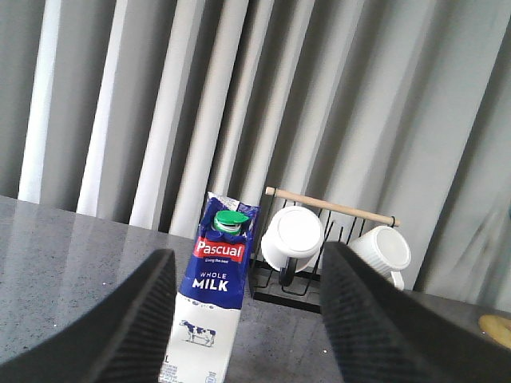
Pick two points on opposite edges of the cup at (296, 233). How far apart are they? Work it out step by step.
Actual size ~ 11.4 cm
Edges: (268, 263), (315, 215)
Size in the image = sqrt((315 - 268)**2 + (263 - 215)**2) = 67 px
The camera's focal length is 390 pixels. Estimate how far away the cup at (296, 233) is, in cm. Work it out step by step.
Depth = focal length * actual size / size in the image = 390 * 11.4 / 67 = 66.4 cm
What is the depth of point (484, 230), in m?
0.872
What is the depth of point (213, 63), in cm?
76.5
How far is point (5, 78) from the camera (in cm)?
76.4
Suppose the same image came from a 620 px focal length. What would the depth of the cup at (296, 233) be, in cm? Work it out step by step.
Depth = focal length * actual size / size in the image = 620 * 11.4 / 67 = 105.5 cm
